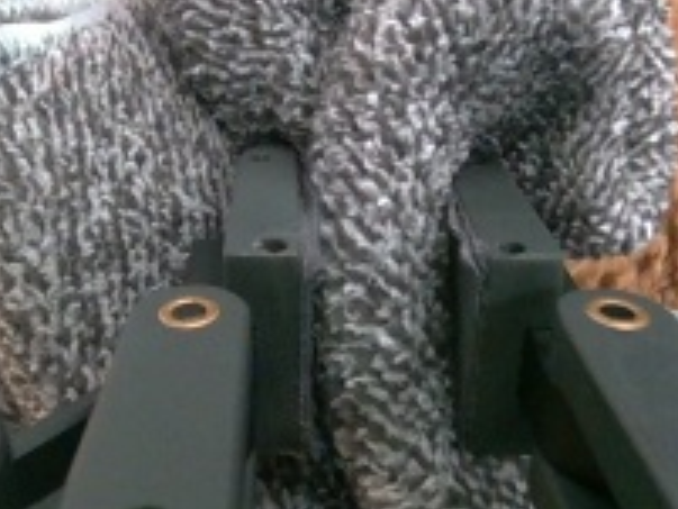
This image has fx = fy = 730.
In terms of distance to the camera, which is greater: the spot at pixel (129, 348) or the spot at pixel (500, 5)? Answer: The spot at pixel (500, 5)
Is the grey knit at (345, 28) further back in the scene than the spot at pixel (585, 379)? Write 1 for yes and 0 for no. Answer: 1
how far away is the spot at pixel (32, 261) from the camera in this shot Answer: About 9.8 centimetres
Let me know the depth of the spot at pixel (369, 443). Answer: About 9.0 centimetres
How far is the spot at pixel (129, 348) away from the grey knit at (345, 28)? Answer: About 5.2 centimetres
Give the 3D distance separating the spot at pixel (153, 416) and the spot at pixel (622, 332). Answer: About 4.6 centimetres
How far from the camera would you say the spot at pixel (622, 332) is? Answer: About 7.5 centimetres
